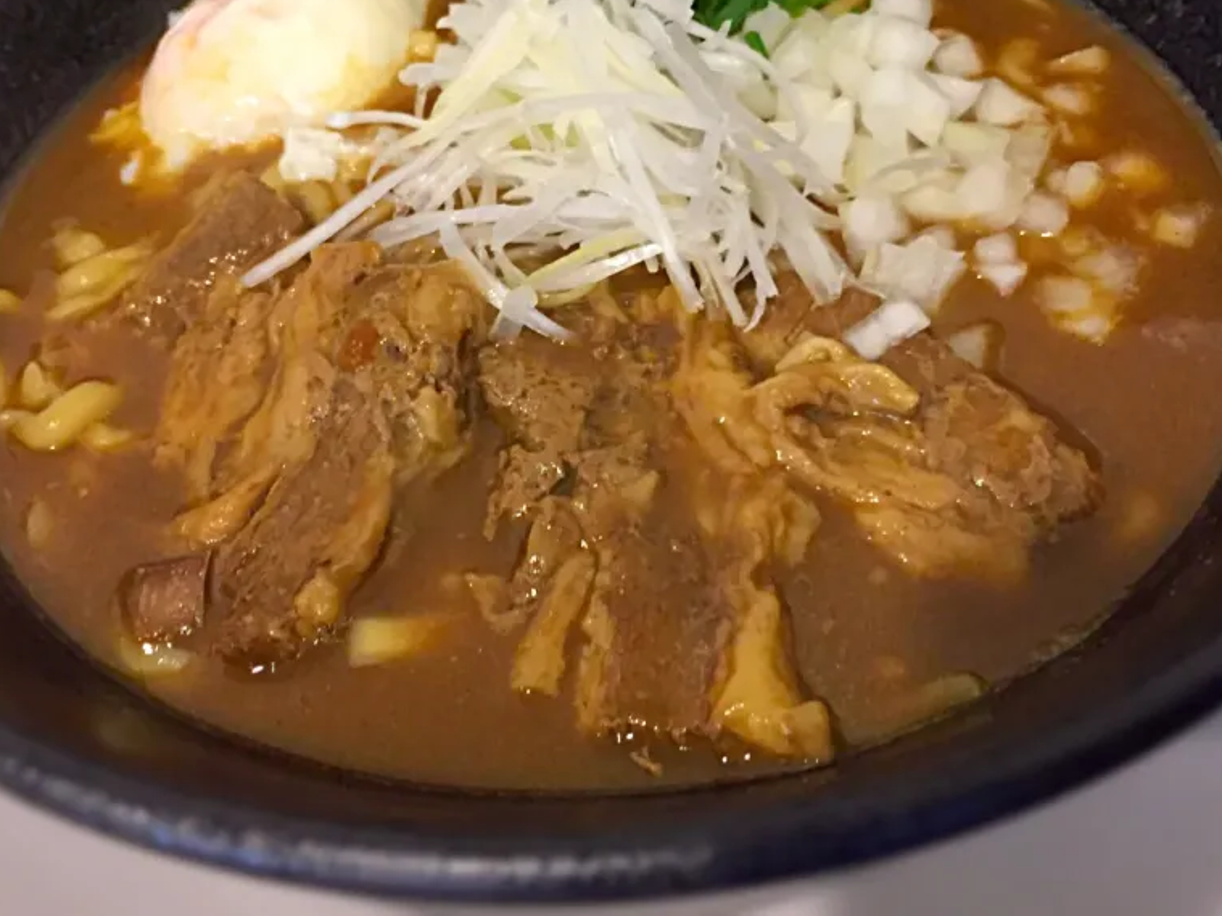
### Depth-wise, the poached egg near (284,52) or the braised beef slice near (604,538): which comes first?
braised beef slice

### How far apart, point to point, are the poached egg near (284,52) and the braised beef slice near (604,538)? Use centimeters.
9.5

